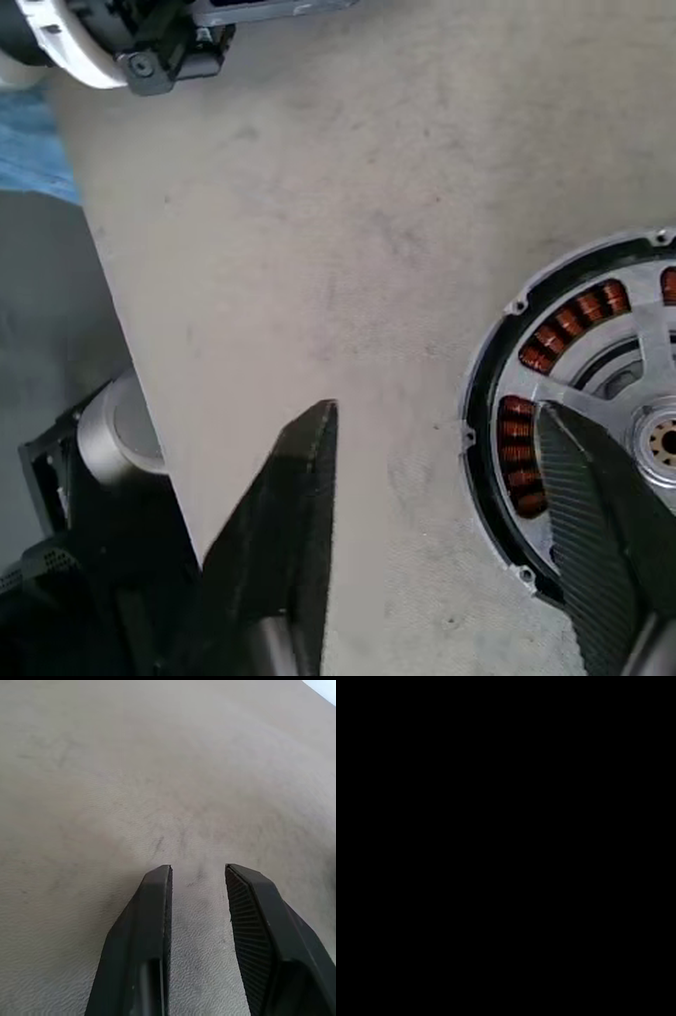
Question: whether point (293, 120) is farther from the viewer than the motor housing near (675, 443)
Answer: Yes

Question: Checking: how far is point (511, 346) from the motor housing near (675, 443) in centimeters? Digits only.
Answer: 3.9

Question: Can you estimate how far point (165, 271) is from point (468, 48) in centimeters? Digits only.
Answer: 13.9

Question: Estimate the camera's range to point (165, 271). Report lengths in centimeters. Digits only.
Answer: 22.7

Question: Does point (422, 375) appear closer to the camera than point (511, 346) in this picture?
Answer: No

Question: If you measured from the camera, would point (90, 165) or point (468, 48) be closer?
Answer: point (468, 48)

